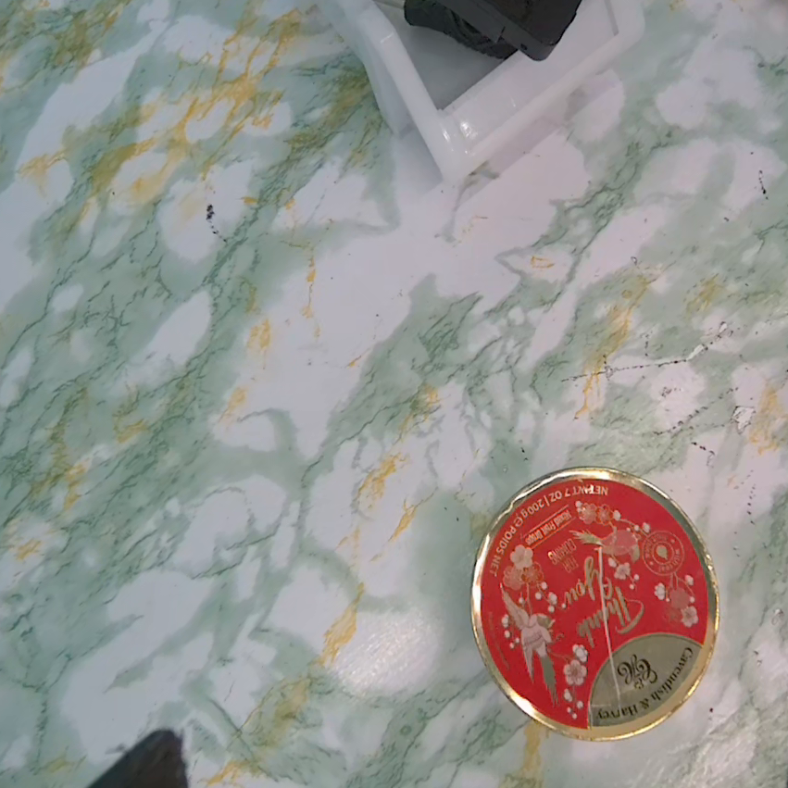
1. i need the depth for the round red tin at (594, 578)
25.0 cm
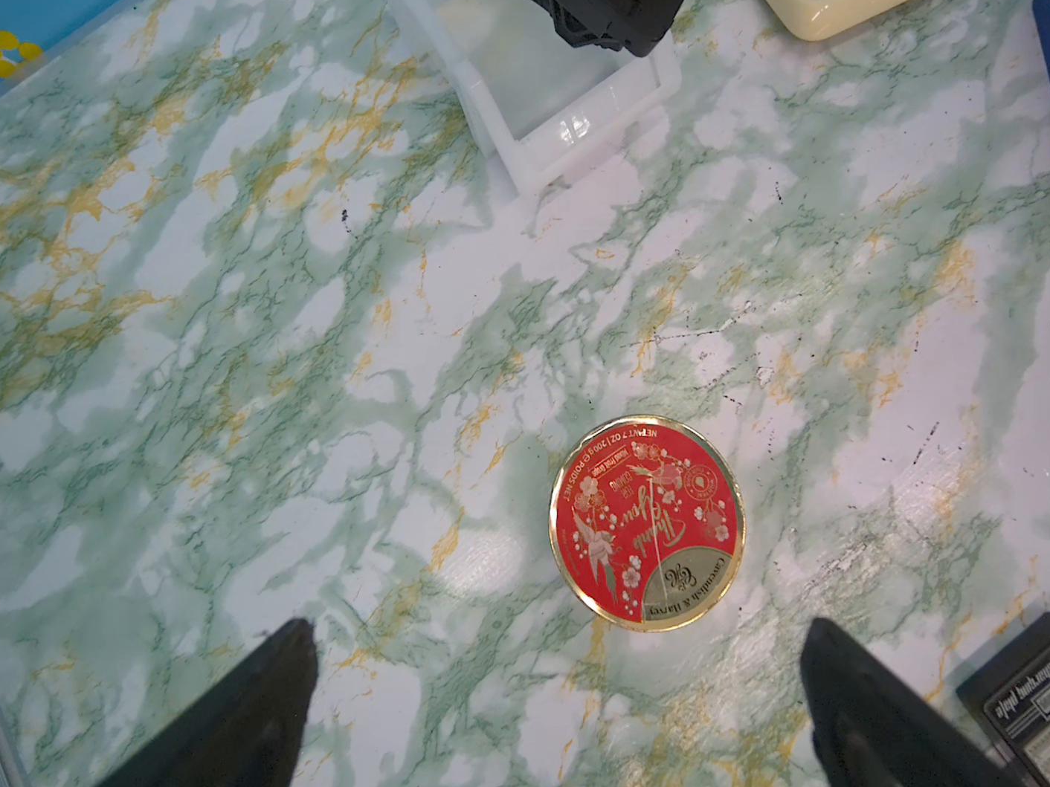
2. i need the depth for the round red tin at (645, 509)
25.3 cm
